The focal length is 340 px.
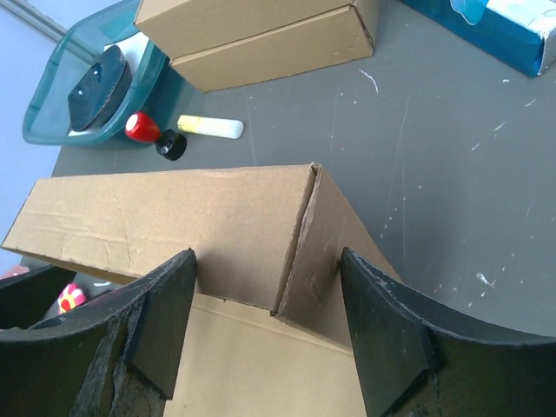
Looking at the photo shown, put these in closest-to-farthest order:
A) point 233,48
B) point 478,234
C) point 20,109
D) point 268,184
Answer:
point 268,184 < point 478,234 < point 233,48 < point 20,109

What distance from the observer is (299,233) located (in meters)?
0.130

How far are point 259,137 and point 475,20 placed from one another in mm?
238

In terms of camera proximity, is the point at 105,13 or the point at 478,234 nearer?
the point at 478,234

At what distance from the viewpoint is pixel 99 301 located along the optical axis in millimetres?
90

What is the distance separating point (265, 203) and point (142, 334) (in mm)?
70

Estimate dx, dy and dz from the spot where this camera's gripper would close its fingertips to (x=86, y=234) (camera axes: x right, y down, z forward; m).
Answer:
(-0.111, -0.006, 0.053)

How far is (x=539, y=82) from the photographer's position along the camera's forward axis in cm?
26.3

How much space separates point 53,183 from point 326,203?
21.9cm

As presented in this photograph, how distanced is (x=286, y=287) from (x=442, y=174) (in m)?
0.217

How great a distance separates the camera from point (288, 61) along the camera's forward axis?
390 mm

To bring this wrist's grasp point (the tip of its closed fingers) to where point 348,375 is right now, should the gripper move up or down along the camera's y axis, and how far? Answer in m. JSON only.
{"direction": "down", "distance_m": 0.112}

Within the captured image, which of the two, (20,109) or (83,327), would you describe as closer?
(83,327)

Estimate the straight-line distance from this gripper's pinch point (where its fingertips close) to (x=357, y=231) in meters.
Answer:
0.051

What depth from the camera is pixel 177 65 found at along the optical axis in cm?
44.7

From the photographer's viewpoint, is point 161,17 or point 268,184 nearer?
point 268,184

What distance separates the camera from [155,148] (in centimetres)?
48.0

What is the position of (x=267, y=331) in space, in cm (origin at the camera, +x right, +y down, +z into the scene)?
(-1.0, 11.4, 32.4)

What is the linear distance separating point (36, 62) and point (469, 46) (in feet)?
2.655

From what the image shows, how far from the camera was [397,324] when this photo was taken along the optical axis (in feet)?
0.276

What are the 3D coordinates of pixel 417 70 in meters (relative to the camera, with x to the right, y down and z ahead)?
(0.133, -0.134, 0.323)

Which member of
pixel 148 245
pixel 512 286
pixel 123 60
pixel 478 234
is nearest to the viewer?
pixel 148 245

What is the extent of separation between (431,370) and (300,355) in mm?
252

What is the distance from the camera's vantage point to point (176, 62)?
445 mm

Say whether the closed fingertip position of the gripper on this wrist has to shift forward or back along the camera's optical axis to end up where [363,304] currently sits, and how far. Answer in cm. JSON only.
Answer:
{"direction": "back", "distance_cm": 3.5}

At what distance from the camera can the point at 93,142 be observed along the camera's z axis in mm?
464

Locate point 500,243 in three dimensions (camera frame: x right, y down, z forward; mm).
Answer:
(162, 23, 245)
